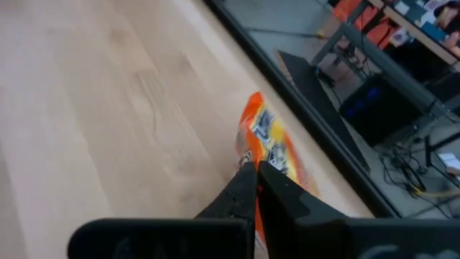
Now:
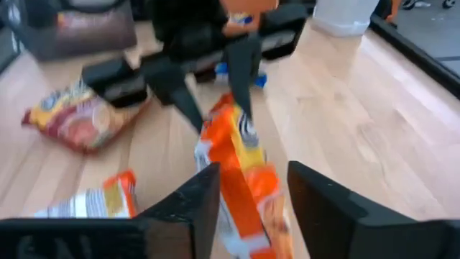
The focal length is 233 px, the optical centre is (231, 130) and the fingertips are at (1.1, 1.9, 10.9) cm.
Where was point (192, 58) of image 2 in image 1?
out of view
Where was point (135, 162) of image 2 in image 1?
out of view
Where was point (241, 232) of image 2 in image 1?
out of view
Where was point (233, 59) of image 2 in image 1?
out of view
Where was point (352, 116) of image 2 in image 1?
[130, 61]
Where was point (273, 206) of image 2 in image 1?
out of view
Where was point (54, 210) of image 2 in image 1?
out of view
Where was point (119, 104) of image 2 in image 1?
out of view
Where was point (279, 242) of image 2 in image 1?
out of view
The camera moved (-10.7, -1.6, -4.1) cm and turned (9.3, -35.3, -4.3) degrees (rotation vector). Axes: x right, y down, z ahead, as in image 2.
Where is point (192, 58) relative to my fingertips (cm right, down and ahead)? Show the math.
Same point in image 1: out of view, so can't triangulate
Depth by eye ≈ 19.2 cm
Right of the camera = (x − centre x) × depth ÷ focal length = (192 − 231) × 19.2 ÷ 233 = -3.2 cm
Down from the camera = (y − centre y) × depth ÷ focal length = (58 − 130) × 19.2 ÷ 233 = -5.9 cm
Offset = (right, down, depth) − fingertips = (-3.2, -5.9, 19.2) − (1.1, 1.9, 10.9) = (-4.3, -7.8, 8.3) cm
Is that point where the fingertips would close? no
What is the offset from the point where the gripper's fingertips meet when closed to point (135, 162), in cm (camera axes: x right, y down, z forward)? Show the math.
Same point in image 1: out of view, so can't triangulate
Depth by eye ≈ 26.3 cm
Right of the camera = (x − centre x) × depth ÷ focal length = (135 − 231) × 26.3 ÷ 233 = -10.8 cm
Down from the camera = (y − centre y) × depth ÷ focal length = (162 − 130) × 26.3 ÷ 233 = 3.6 cm
Offset = (right, down, depth) − fingertips = (-10.8, 3.6, 26.3) − (1.1, 1.9, 10.9) = (-11.9, 1.7, 15.4) cm
Is that point where the fingertips would close? no
